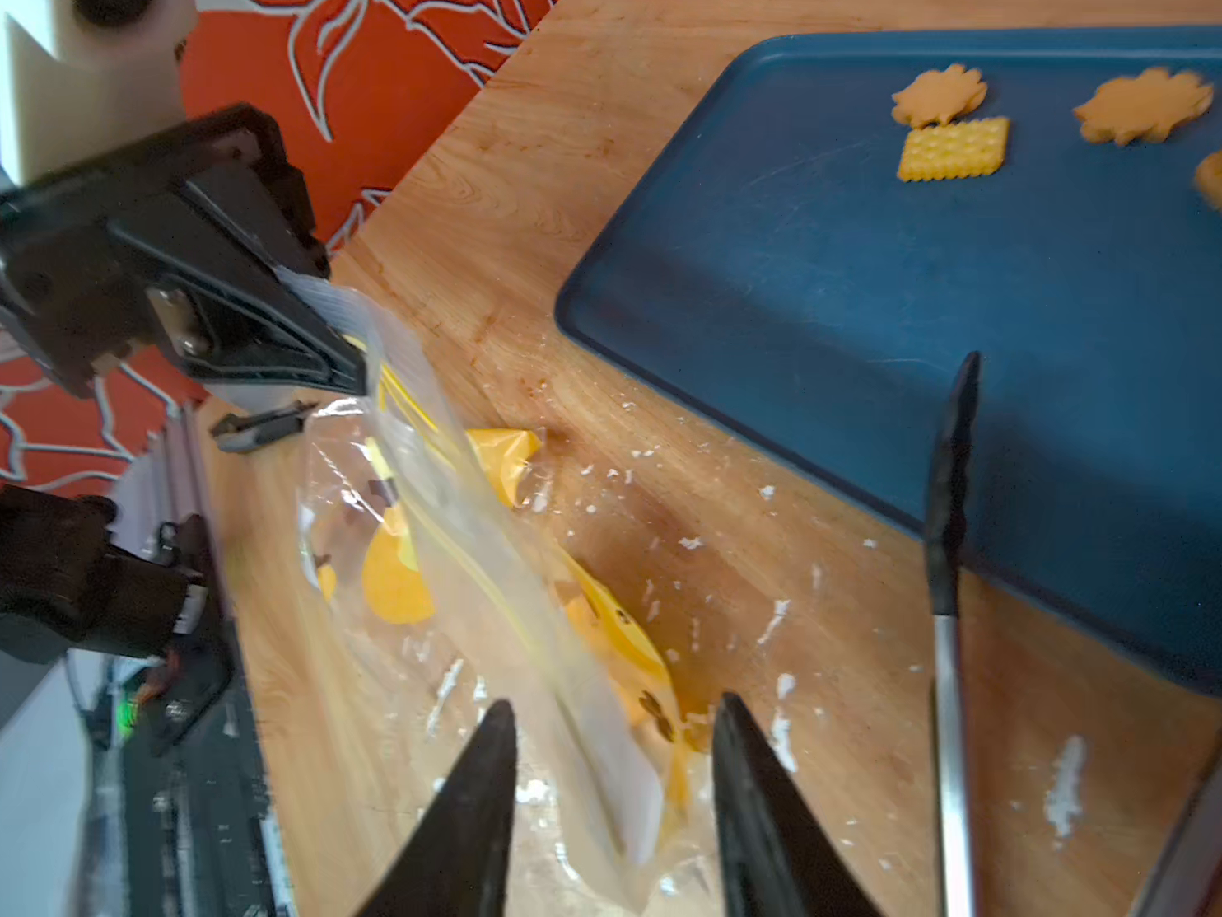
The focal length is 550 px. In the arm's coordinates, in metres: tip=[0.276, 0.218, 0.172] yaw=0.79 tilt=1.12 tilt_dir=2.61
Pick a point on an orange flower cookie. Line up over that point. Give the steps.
Orange flower cookie: at (1141, 105)
Spot straight below the gripper: (804, 778)
Offset right in the image ≈ 0.202 m
Offset up in the image ≈ 0.244 m
Image right, in the arm's axes = (cos(yaw), sin(yaw)) = (cos(0.79), sin(0.79)) = (0.704, 0.710)
Image up, in the arm's axes = (-sin(yaw), cos(yaw)) = (-0.710, 0.704)
Move = offset right · image right + offset up · image up = 0.202 · (0.704, 0.710) + 0.244 · (-0.710, 0.704) = (-0.031, 0.315) m
Target = tip + move = (0.276, 0.218) + (-0.031, 0.315) = (0.245, 0.533) m
Length of the move = √((-0.031)² + 0.315²) = 0.317 m
Lined up before moving (within 0.02 m)? 0.317 ≥ 0.02, so no
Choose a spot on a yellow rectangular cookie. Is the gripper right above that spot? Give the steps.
Yellow rectangular cookie: at (949, 149)
Spot straight below the gripper: (804, 778)
Offset right in the image ≈ 0.127 m
Offset up in the image ≈ 0.264 m
Image right, in the arm's axes = (cos(yaw), sin(yaw)) = (cos(0.79), sin(0.79)) = (0.704, 0.710)
Image up, in the arm's axes = (-sin(yaw), cos(yaw)) = (-0.710, 0.704)
Move = offset right · image right + offset up · image up = 0.127 · (0.704, 0.710) + 0.264 · (-0.710, 0.704) = (-0.098, 0.276) m
Target = tip + move = (0.276, 0.218) + (-0.098, 0.276) = (0.178, 0.494) m
Length of the move = √((-0.098)² + 0.276²) = 0.293 m
Lined up (within 0.02 m)? 0.293 ≥ 0.02, so no
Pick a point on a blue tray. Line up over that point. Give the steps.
Blue tray: at (795, 287)
Spot straight below the gripper: (804, 778)
Offset right in the image ≈ 0.036 m
Offset up in the image ≈ 0.220 m
Image right, in the arm's axes = (cos(yaw), sin(yaw)) = (cos(0.79), sin(0.79)) = (0.704, 0.710)
Image up, in the arm's axes = (-sin(yaw), cos(yaw)) = (-0.710, 0.704)
Move = offset right · image right + offset up · image up = 0.036 · (0.704, 0.710) + 0.220 · (-0.710, 0.704) = (-0.131, 0.180) m
Target = tip + move = (0.276, 0.218) + (-0.131, 0.180) = (0.145, 0.398) m
Length of the move = √((-0.131)² + 0.180²) = 0.223 m
Lined up before moving (within 0.02 m)? 0.223 ≥ 0.02, so no
